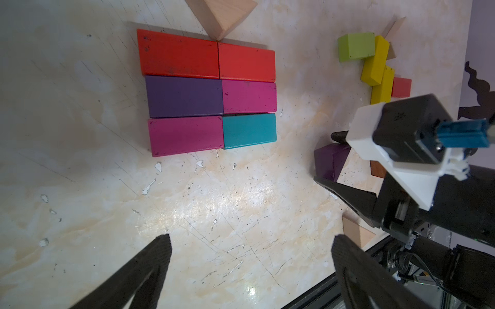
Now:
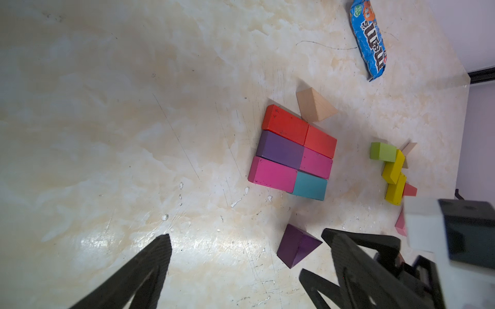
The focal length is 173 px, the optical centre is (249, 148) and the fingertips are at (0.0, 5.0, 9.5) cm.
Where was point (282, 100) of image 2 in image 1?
[163, 17]
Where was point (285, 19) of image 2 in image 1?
out of view
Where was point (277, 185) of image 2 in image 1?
[196, 146]
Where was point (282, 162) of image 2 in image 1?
[191, 114]
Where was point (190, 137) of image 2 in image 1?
[16, 131]
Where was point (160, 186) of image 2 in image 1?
[8, 211]
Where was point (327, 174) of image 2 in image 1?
[272, 106]
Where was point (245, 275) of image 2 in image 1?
[201, 253]
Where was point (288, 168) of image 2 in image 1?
[205, 118]
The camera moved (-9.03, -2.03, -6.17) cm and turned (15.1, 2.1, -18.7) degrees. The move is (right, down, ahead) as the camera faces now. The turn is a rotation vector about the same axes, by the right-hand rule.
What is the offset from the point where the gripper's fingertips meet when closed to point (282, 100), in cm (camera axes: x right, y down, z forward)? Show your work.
Same point in image 1: (163, 17)
Lens distortion: small
With the camera's turn undone = (163, 17) rotated by (-15.1, -2.1, 18.7) degrees = (203, 59)
Parallax in x = 203 - 282 = -79 px
Pixels from centre = 203 - 249 = -46 px
Depth = (focal length * move right - pixels from centre * move ahead) / parallax = (173 * (-9.03) - (-46) * (-6.17)) / (-79) = (-1562.19 - 283.82) / (-79) = -1846.01 / (-79) = 23.4 cm
Right of the camera: about 4.5 cm
Down from the camera: about -6.1 cm
From the fingertips = (right, down, depth) - fingertips = (4.5, -6.1, 23.4) - (0.0, 5.0, 9.5) = (4.5, -11.1, 13.9) cm
Would the fingertips close on that exact spot? no
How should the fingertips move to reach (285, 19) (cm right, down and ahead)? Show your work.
Same point in image 1: out of view, so can't triangulate
Estimated depth: about 22.3 cm
Right of the camera: about 4.6 cm
Down from the camera: about -15.5 cm
From the fingertips = (right, down, depth) - fingertips = (4.6, -15.5, 22.3) - (0.0, 5.0, 9.5) = (4.6, -20.5, 12.8) cm
Would the fingertips close on that exact spot? no
